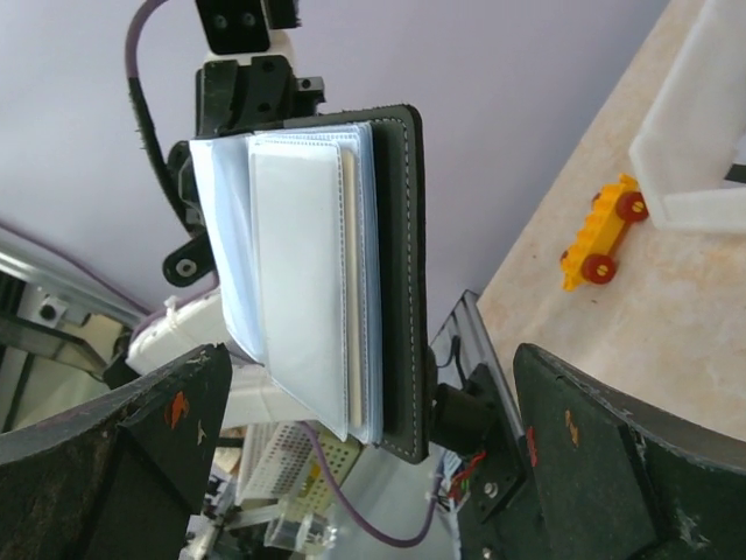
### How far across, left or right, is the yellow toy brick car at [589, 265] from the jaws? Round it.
Right by 19 cm

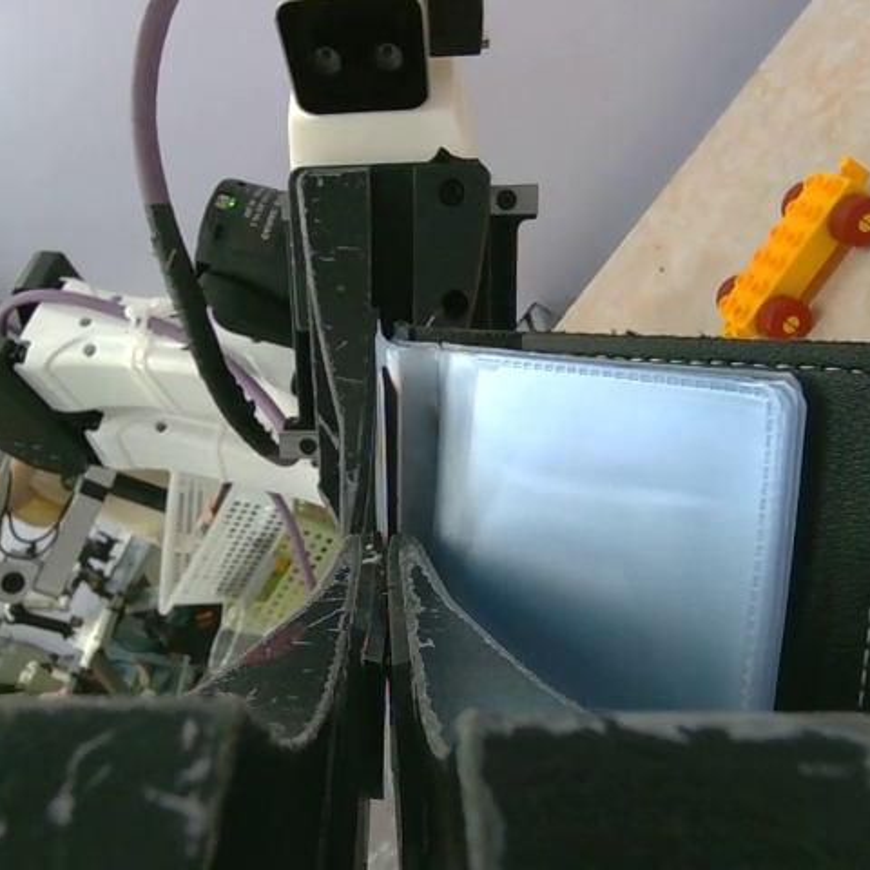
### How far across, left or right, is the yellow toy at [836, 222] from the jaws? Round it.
Right by 24 cm

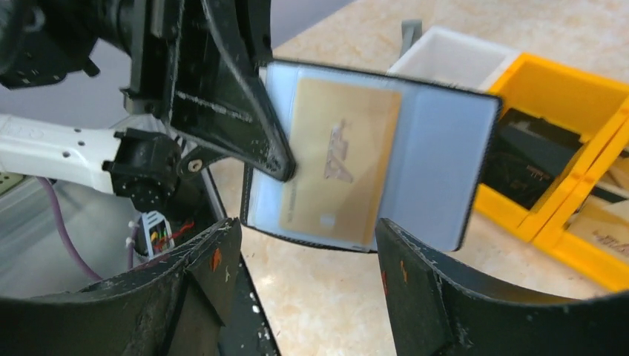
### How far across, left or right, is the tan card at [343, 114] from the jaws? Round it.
Right by 2 cm

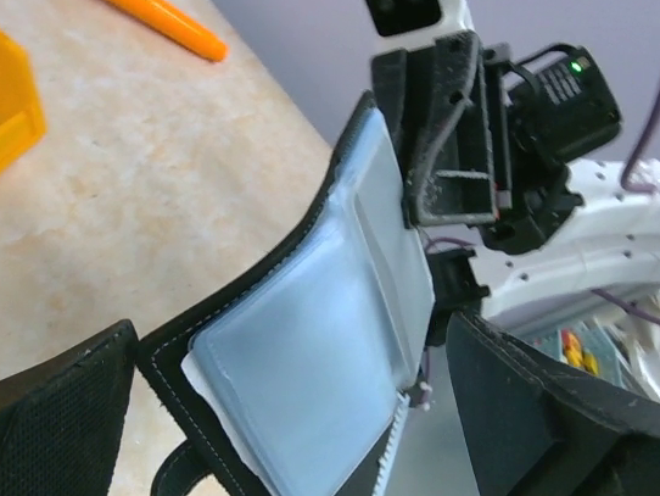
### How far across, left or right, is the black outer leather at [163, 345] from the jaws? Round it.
Left by 3 cm

